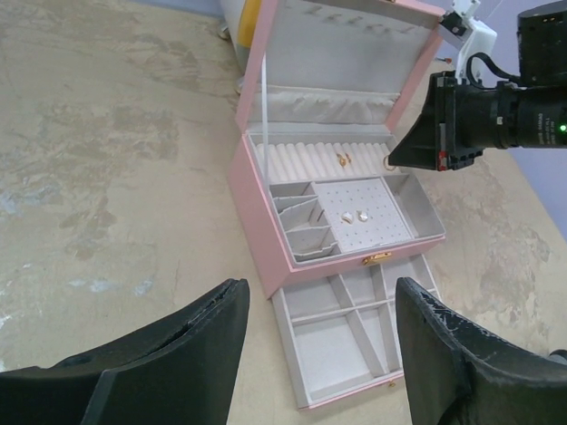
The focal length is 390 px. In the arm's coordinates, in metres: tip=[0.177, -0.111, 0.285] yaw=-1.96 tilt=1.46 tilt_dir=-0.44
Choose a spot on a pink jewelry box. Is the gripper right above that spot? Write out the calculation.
Pink jewelry box: pixel (342, 224)
Where the gripper would land: (198, 409)
Offset right in the picture: about 0.108 m
Offset up in the picture: about 0.188 m
Picture right, in the arm's axes = (cos(yaw), sin(yaw)) = (cos(-1.96), sin(-1.96)) = (-0.379, -0.925)
Picture up, in the arm's axes = (-sin(yaw), cos(yaw)) = (0.925, -0.379)
Move = offset right * picture right + offset up * picture up = 0.108 * (-0.379, -0.925) + 0.188 * (0.925, -0.379) = (0.133, -0.171) m
Target = tip + move = (0.177, -0.111) + (0.133, -0.171) = (0.310, -0.282) m
Distance to move = sqrt(0.133^2 + (-0.171)^2) = 0.217 m
Lined up (within 0.02 m)? 0.217 >= 0.02, so no
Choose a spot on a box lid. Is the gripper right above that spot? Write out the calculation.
Box lid: pixel (350, 49)
Where the gripper would land: (198, 409)
Offset right in the picture: about 0.065 m
Offset up in the picture: about 0.348 m
Picture right, in the arm's axes = (cos(yaw), sin(yaw)) = (cos(-1.96), sin(-1.96)) = (-0.379, -0.925)
Picture up, in the arm's axes = (-sin(yaw), cos(yaw)) = (0.925, -0.379)
Move = offset right * picture right + offset up * picture up = 0.065 * (-0.379, -0.925) + 0.348 * (0.925, -0.379) = (0.297, -0.192) m
Target = tip + move = (0.177, -0.111) + (0.297, -0.192) = (0.474, -0.303) m
Distance to move = sqrt(0.297^2 + (-0.192)^2) = 0.354 m
Lined up (within 0.02 m)? 0.354 >= 0.02, so no
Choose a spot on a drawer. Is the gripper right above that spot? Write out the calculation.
Drawer: pixel (334, 310)
Where the gripper would land: (198, 409)
Offset right in the picture: about 0.130 m
Offset up in the picture: about 0.115 m
Picture right, in the arm's axes = (cos(yaw), sin(yaw)) = (cos(-1.96), sin(-1.96)) = (-0.379, -0.925)
Picture up, in the arm's axes = (-sin(yaw), cos(yaw)) = (0.925, -0.379)
Move = offset right * picture right + offset up * picture up = 0.130 * (-0.379, -0.925) + 0.115 * (0.925, -0.379) = (0.057, -0.164) m
Target = tip + move = (0.177, -0.111) + (0.057, -0.164) = (0.234, -0.275) m
Distance to move = sqrt(0.057^2 + (-0.164)^2) = 0.174 m
Lined up (within 0.02 m)? 0.174 >= 0.02, so no
